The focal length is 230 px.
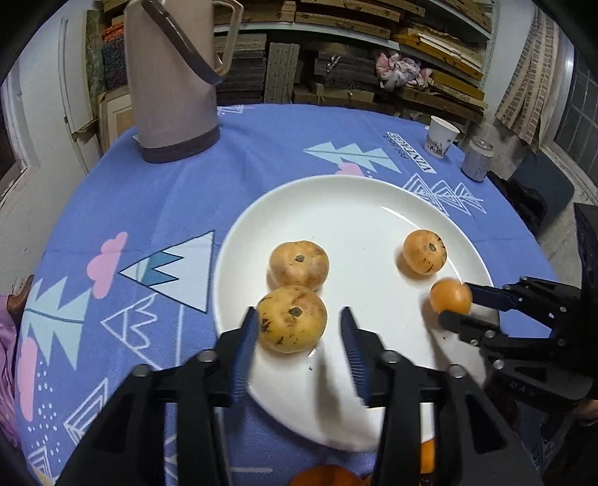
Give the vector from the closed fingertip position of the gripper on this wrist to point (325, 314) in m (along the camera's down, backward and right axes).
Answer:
(0.003, -0.012, 0.017)

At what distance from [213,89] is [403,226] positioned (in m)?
0.352

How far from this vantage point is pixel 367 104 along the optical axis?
1120 millimetres

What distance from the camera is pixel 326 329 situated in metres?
0.167

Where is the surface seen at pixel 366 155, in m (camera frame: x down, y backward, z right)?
(-0.172, -0.364, 0.115)

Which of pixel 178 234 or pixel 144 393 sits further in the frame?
pixel 178 234

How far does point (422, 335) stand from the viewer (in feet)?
0.551

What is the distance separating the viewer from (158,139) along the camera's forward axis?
282 millimetres

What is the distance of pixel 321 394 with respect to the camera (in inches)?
5.28

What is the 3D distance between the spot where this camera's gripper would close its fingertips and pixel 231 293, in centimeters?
5.4

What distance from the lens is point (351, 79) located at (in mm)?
1003

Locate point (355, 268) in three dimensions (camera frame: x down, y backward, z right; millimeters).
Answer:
(12, -204, 50)

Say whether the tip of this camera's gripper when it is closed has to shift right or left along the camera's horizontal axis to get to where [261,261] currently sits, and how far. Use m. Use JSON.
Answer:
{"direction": "left", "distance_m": 0.032}

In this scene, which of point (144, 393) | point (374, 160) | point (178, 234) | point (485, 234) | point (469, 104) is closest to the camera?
point (144, 393)

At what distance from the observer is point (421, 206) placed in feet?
0.770

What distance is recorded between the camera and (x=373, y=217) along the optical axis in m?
0.243

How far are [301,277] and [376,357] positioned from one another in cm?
9.2

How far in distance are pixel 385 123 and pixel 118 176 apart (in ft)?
1.991

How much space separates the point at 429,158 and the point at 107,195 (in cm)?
60.3

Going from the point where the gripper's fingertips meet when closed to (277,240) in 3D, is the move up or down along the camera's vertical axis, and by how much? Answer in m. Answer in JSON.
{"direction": "up", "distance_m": 0.047}

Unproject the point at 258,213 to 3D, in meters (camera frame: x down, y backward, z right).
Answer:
(-0.036, -0.198, -0.037)

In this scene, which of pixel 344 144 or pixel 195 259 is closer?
pixel 195 259

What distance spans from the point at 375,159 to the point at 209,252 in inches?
12.08

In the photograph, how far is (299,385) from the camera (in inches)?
5.34

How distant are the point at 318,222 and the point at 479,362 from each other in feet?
0.673

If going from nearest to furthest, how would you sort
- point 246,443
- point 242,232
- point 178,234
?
point 246,443
point 242,232
point 178,234

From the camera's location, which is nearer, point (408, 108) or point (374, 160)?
point (374, 160)
